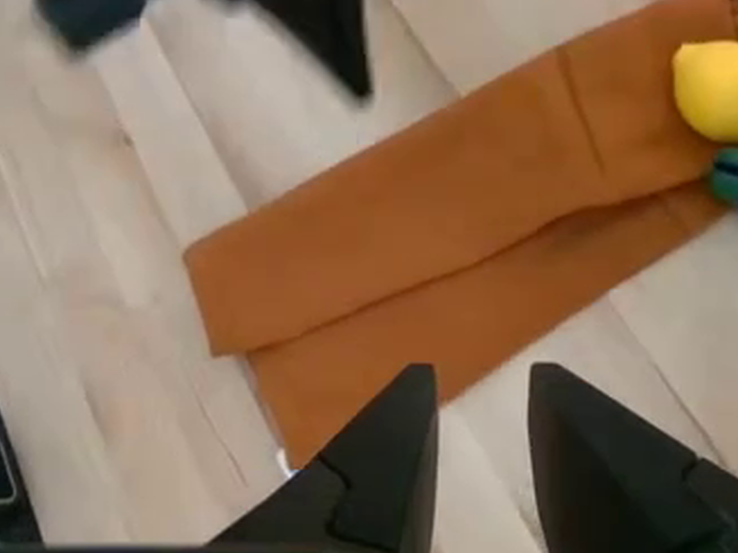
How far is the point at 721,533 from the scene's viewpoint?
59mm

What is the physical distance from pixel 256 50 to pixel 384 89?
0.096m

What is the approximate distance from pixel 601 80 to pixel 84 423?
0.345 meters

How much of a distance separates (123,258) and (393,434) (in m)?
0.407

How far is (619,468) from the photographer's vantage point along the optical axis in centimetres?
7.3

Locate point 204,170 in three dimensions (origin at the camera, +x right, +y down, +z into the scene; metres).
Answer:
(-0.100, -0.065, 0.454)

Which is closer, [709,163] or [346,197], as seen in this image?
[709,163]

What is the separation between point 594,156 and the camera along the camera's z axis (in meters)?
0.355

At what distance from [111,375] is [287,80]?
0.672 ft

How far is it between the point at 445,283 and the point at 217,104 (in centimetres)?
19.4

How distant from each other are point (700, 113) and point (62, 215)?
0.385m

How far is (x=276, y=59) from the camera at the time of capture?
45.9 centimetres

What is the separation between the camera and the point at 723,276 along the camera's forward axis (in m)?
0.337

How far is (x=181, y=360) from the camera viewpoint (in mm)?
423

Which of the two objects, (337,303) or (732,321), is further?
(337,303)

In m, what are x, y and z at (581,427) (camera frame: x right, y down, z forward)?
(0.025, 0.018, 0.084)

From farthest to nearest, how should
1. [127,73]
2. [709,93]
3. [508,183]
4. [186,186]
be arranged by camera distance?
[127,73]
[186,186]
[508,183]
[709,93]

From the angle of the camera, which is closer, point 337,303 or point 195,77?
point 337,303

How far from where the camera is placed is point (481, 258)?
37.3 centimetres

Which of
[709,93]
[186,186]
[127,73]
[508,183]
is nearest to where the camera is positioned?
[709,93]

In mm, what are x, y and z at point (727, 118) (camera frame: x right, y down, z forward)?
(167, -73, 325)

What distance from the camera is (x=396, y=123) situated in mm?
418

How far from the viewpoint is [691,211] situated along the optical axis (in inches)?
13.55
